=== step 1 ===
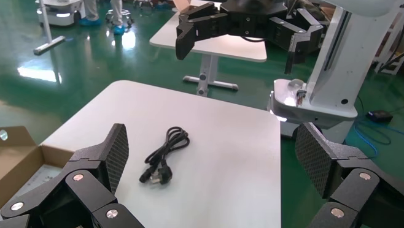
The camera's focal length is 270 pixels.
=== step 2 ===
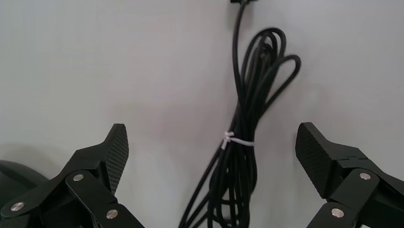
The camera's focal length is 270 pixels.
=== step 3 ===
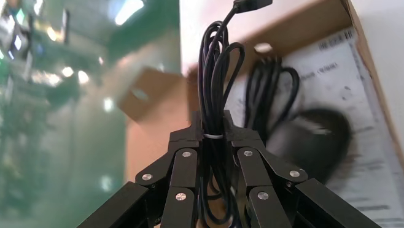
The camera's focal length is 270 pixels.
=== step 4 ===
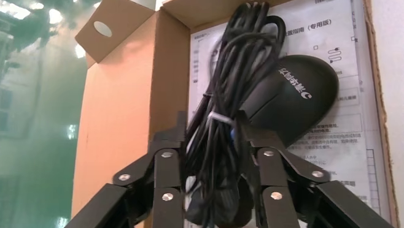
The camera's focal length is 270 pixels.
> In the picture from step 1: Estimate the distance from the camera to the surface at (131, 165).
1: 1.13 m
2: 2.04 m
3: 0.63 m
3
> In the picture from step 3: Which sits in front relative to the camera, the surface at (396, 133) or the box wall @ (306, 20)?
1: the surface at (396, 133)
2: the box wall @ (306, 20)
1
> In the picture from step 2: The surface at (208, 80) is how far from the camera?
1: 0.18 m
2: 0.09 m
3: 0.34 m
1
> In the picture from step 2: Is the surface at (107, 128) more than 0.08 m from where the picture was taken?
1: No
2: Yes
2
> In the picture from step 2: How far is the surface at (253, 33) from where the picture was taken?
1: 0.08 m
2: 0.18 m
2
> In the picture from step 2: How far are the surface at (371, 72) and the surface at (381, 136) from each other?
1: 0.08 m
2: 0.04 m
2
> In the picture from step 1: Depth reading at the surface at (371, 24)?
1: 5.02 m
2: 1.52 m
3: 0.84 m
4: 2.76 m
2
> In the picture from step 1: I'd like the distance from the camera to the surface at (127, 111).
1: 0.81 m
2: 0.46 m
1
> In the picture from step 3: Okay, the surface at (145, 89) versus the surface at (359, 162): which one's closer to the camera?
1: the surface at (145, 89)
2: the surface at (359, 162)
2
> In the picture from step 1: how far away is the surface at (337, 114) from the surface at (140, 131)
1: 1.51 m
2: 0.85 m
1
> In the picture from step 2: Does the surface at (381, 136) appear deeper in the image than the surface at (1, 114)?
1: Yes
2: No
2
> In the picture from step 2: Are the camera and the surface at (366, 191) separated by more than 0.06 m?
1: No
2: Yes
2
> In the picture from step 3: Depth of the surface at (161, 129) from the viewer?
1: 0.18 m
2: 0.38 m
2
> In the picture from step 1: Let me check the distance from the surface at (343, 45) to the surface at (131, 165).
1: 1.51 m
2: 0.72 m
1
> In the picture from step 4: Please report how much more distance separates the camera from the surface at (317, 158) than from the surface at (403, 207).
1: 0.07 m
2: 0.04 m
2
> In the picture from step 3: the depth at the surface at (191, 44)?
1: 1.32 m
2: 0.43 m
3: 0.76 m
2
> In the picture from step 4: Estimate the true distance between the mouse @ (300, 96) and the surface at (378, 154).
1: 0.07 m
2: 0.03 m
1
